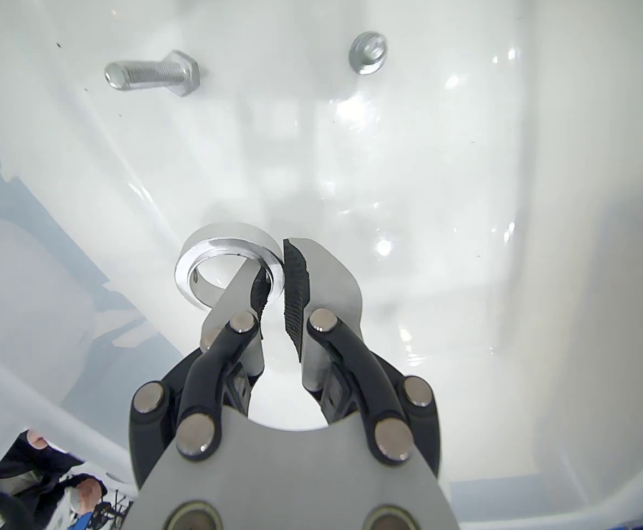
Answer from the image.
estimated 3D distance, the small nut at (x=368, y=51) to the bolt at (x=150, y=78):
0.074m.
point (x=257, y=407) vs point (x=156, y=266) farther:
Point (x=257, y=407).
the bolt at (x=150, y=78) distance to camera:
0.076m.
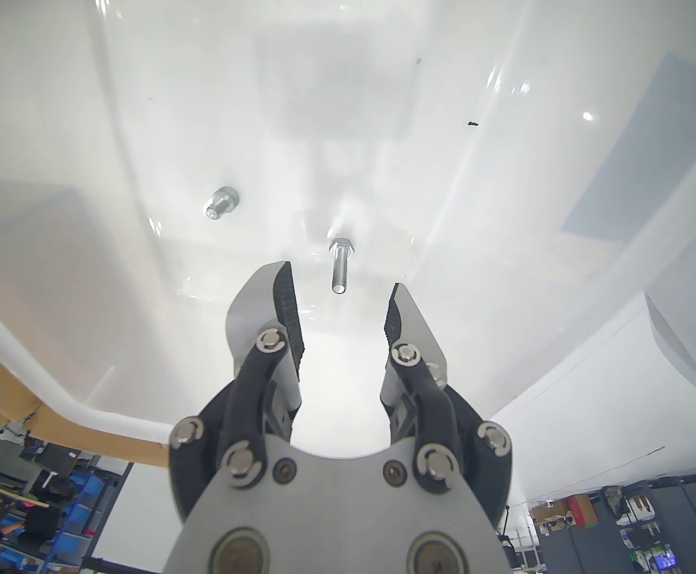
estimated 3D distance, the tray at (x=381, y=109) to point (x=56, y=332):
0.184m.
point (x=380, y=419) vs the tray at (x=381, y=109) farther:
Point (x=380, y=419).
point (x=91, y=208) distance to camera:
0.156m.
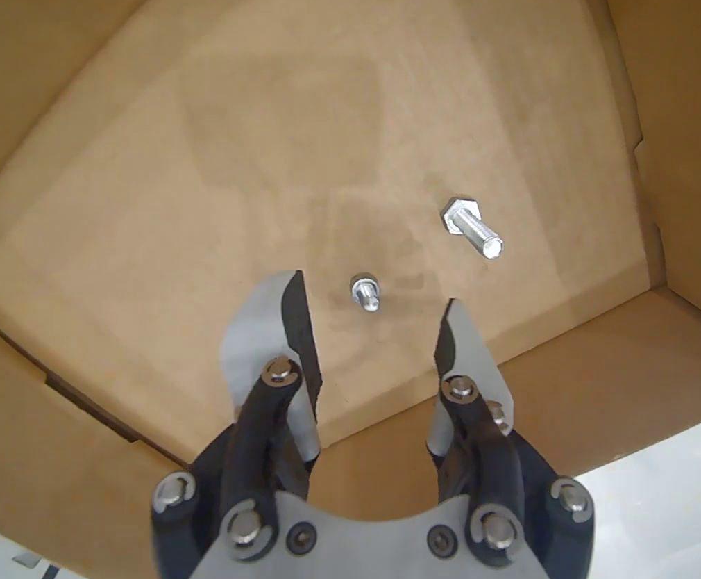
estimated 3D distance, the small silver bolt at (x=365, y=292) to point (x=122, y=431):
0.169m.
the small silver bolt at (x=365, y=292) vs the larger hex bolt at (x=470, y=229) farther:
The small silver bolt.
point (x=96, y=160) distance to camera:
0.129m.
